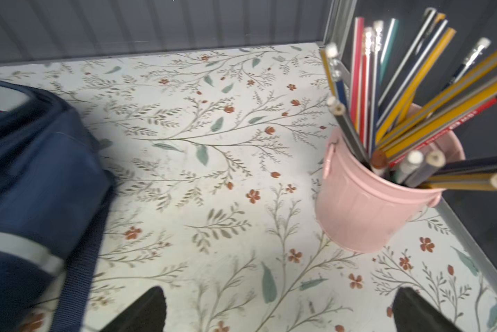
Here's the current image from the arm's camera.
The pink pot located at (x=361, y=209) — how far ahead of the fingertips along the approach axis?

9.2 cm or so.

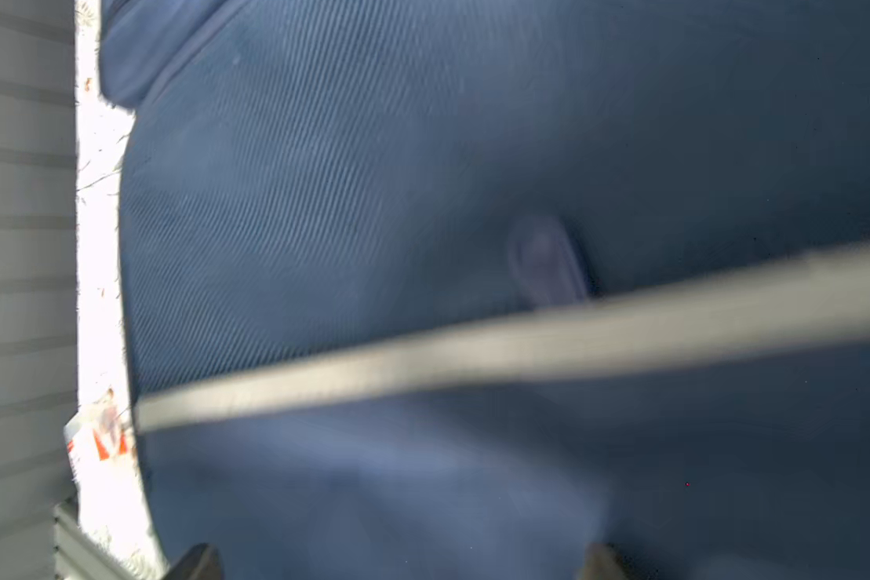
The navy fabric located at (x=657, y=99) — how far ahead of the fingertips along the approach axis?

2.7 cm or so.

